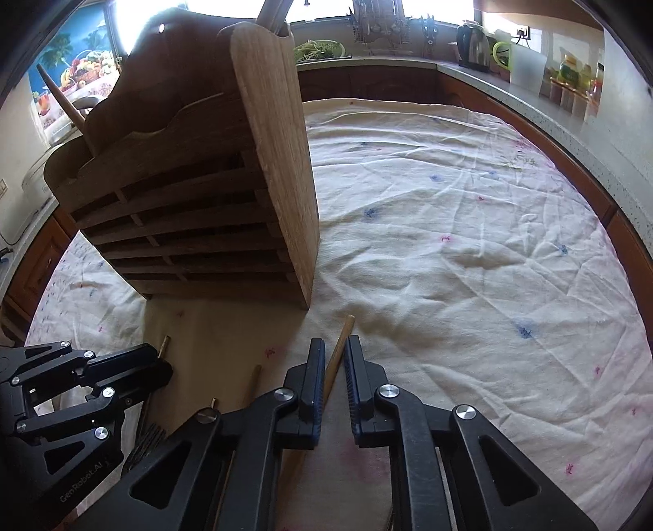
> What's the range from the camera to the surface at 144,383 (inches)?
approximately 4.0 in
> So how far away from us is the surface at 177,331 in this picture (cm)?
approximately 14.1 cm
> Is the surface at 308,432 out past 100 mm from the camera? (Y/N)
N
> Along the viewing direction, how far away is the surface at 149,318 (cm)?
approximately 14.9 cm
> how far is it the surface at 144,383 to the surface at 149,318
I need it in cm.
approximately 6.2 cm
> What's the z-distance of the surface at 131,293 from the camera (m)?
approximately 0.166 m
